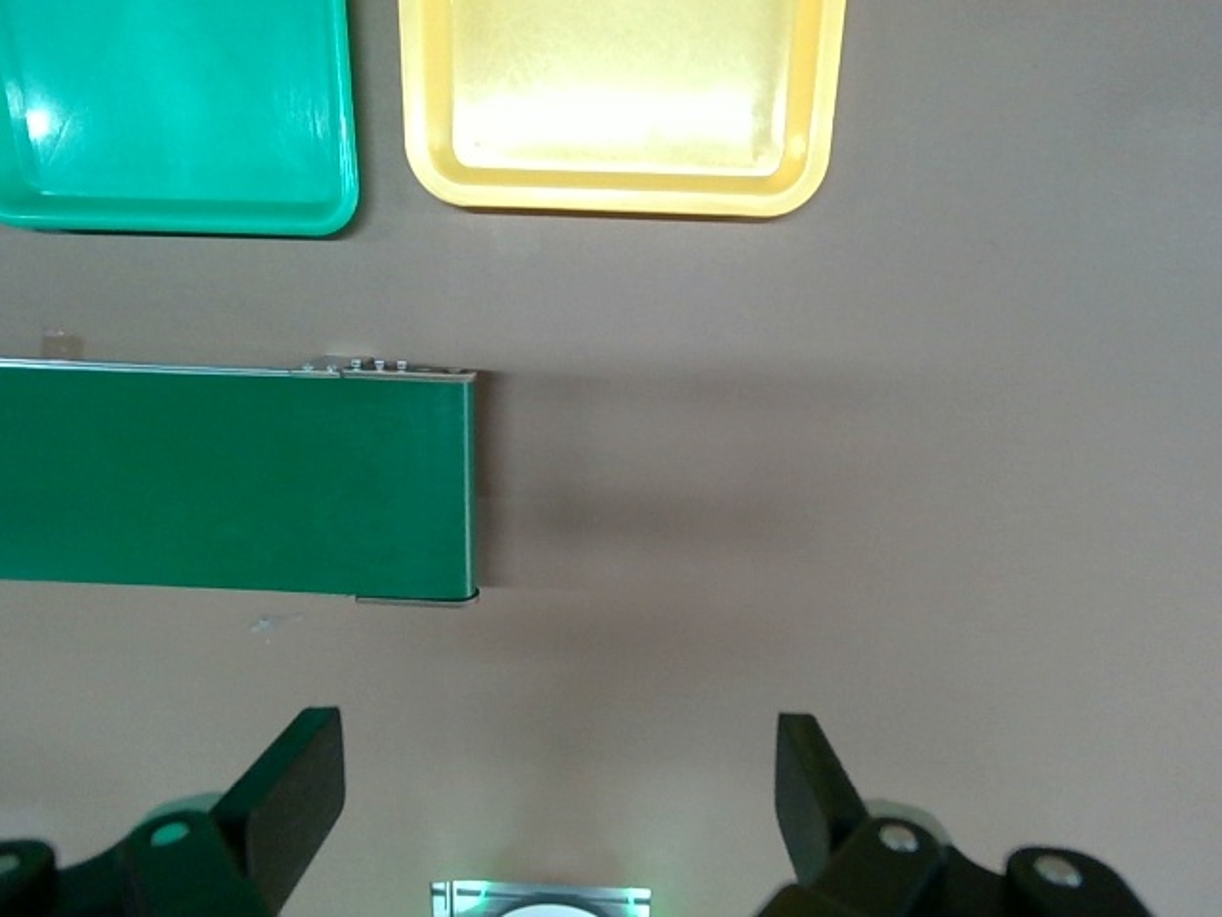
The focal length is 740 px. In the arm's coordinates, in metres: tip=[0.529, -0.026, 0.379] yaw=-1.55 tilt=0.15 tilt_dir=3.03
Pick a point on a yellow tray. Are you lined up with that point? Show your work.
Yellow tray: pixel (638, 106)
Spot straight below the gripper: (605, 408)
Gap right in the picture ≈ 0.024 m
Gap up in the picture ≈ 0.200 m
Picture right, in the arm's axes = (cos(yaw), sin(yaw)) = (cos(-1.55), sin(-1.55)) = (0.021, -1.000)
Picture up, in the arm's axes = (-sin(yaw), cos(yaw)) = (1.000, 0.021)
Move = gap right × picture right + gap up × picture up = 0.024 × (0.021, -1.000) + 0.200 × (1.000, 0.021) = (0.201, -0.020) m
Target = tip + move = (0.529, -0.026) + (0.201, -0.020) = (0.730, -0.046) m
Length of the move = √(0.201² + (-0.020)²) = 0.202 m
Lined up (within 0.02 m)? 0.202 ≥ 0.02, so no
